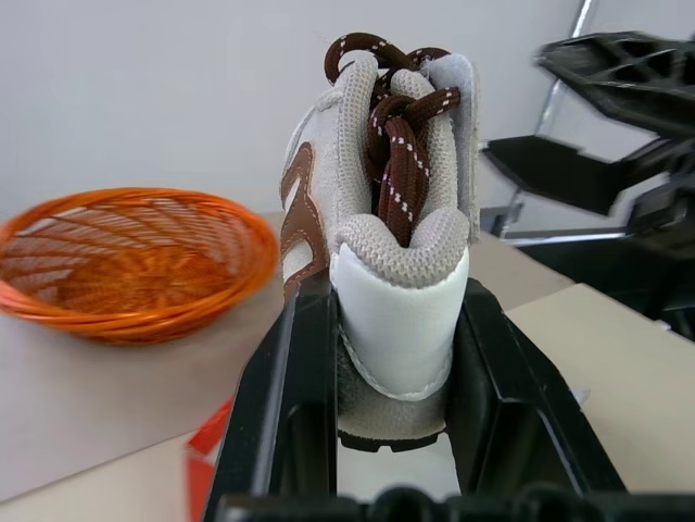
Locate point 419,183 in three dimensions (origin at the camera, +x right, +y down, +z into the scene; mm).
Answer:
(14, -15, 79)

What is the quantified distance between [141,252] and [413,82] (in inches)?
19.31

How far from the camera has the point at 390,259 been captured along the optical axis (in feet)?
0.211

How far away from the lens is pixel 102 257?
0.491m

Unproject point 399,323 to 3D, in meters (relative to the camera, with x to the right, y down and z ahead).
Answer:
(0.008, 0.010, 0.068)

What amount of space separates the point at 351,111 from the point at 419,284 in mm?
45

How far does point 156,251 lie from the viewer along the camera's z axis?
0.517 m

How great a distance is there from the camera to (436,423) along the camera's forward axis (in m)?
0.078

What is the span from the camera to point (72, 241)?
47.0 cm

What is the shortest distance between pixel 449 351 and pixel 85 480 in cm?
31.4

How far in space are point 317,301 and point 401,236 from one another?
0.061 ft

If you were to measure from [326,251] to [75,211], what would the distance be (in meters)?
0.488

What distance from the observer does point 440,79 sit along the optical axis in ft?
0.324

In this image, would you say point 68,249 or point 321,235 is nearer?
point 321,235

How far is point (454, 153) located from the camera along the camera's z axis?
8.6 centimetres

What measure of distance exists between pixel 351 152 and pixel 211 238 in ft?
1.538

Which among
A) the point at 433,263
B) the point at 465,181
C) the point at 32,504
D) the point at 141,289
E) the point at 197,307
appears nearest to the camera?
the point at 433,263

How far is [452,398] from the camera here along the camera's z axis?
0.245ft

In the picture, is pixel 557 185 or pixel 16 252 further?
pixel 16 252

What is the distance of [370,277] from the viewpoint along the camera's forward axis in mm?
66

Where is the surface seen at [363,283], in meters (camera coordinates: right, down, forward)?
(0.003, 0.003, 0.067)

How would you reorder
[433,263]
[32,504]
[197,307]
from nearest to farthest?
[433,263]
[32,504]
[197,307]
